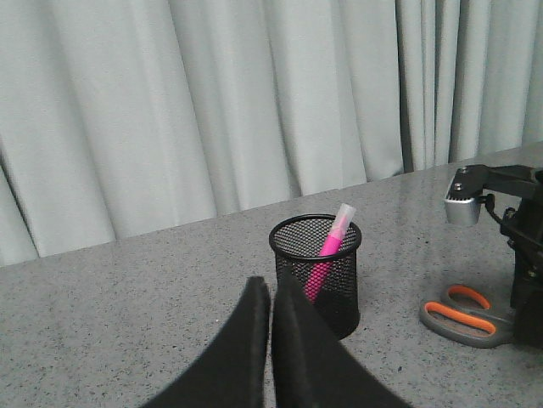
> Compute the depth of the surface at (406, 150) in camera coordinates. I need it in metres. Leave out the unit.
0.824
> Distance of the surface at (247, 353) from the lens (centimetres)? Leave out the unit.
7.5
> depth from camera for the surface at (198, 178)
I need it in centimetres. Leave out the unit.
65.1
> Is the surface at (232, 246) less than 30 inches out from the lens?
Yes
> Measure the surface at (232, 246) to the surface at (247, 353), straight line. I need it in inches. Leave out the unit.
20.6
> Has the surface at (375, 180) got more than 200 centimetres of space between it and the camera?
No
